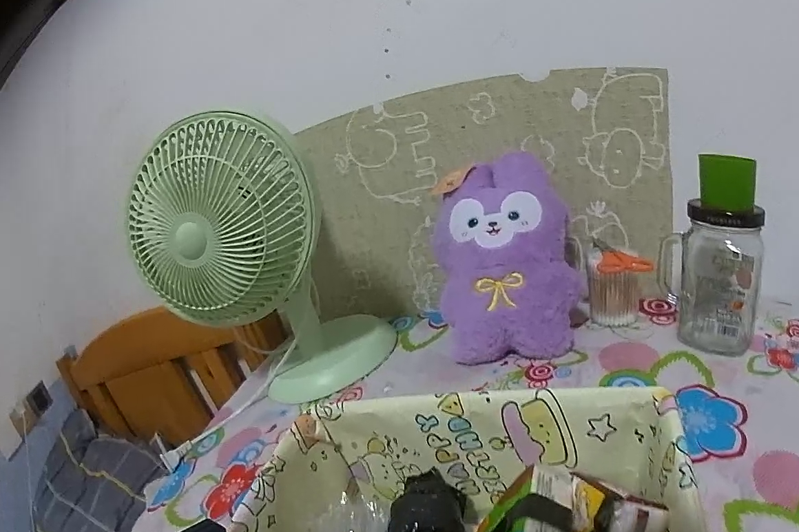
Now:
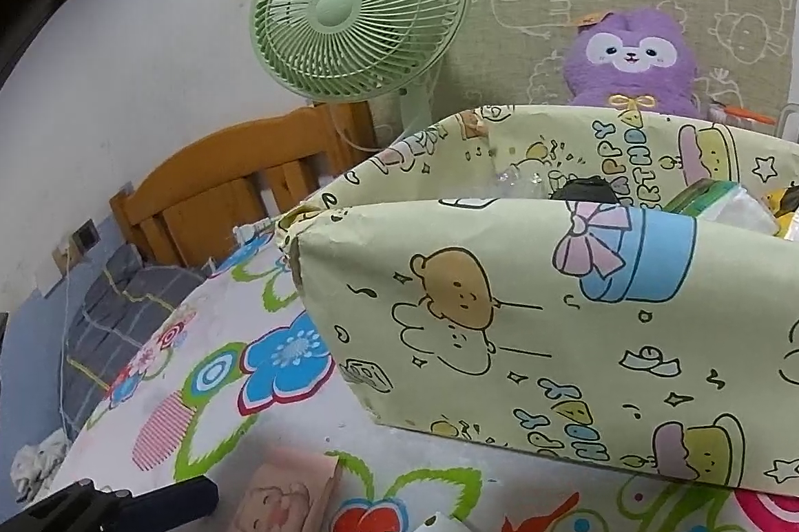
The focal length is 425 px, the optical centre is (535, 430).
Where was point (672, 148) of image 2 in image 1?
[498, 429]
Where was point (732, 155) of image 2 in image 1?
[562, 424]
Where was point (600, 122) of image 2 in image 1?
[422, 416]
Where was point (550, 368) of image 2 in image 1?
out of view
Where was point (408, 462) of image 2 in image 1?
out of view
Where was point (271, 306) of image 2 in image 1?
out of view
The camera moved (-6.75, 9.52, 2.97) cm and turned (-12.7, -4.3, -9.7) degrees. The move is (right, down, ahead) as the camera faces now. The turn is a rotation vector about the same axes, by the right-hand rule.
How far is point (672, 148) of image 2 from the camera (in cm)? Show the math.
Match in image 1: (498, 429)
Lens distortion: too large to triangulate
Estimated depth ~ 17.2 cm
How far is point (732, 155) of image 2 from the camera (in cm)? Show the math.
Match in image 1: (562, 424)
Lens distortion: too large to triangulate
Estimated depth ~ 16.3 cm
